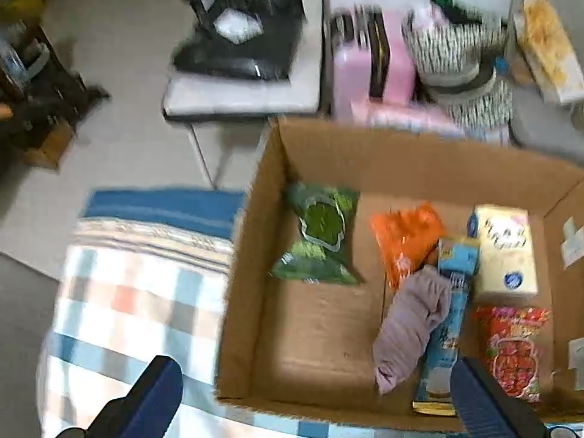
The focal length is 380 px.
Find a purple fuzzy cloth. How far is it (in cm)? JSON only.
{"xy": [422, 301], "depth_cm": 32.7}
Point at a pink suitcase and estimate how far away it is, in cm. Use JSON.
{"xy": [371, 60], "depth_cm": 89.5}
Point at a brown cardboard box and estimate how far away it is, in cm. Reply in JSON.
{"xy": [296, 345], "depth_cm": 36.5}
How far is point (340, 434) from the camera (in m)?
0.334
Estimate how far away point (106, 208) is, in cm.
43.7
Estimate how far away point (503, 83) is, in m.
0.902
